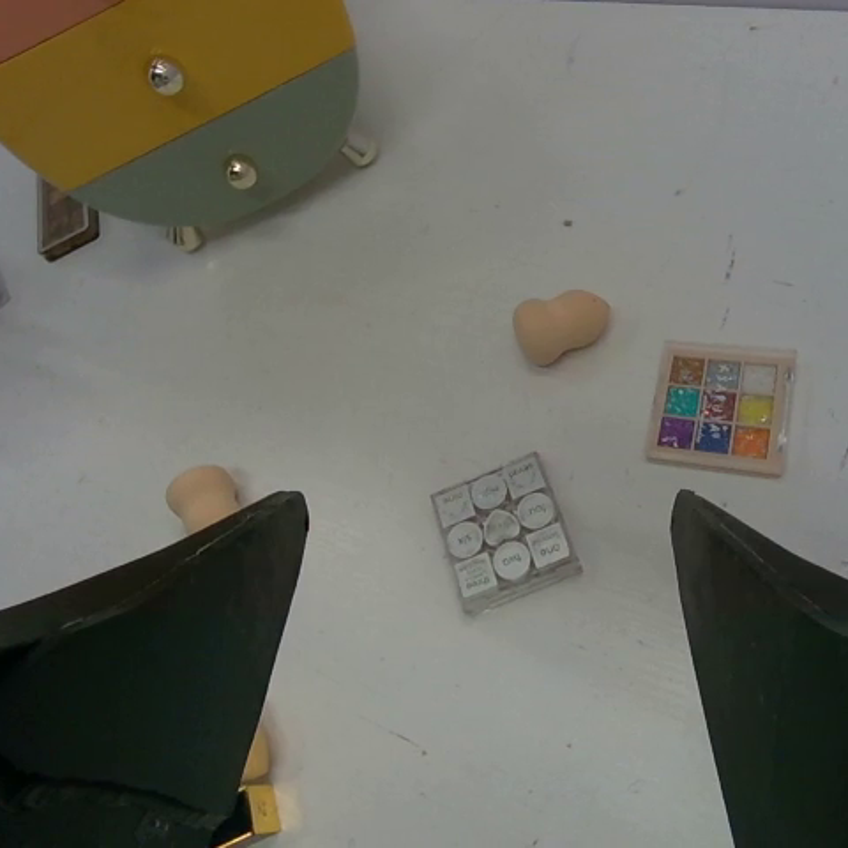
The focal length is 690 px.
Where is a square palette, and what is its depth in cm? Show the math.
Pixel: (721, 401)
Endpoints: (654, 398), (787, 414)
Size in the image = sqrt((787 - 654)^2 + (414 - 398)^2) = 134 px
Actual size ≈ 7.0 cm
Depth = focal length * actual size / size in the image = 690 * 7.0 / 134 = 36.0 cm
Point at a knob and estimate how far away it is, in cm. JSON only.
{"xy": [165, 75], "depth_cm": 40.6}
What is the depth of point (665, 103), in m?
0.482
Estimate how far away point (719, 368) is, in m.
0.382
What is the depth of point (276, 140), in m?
0.474
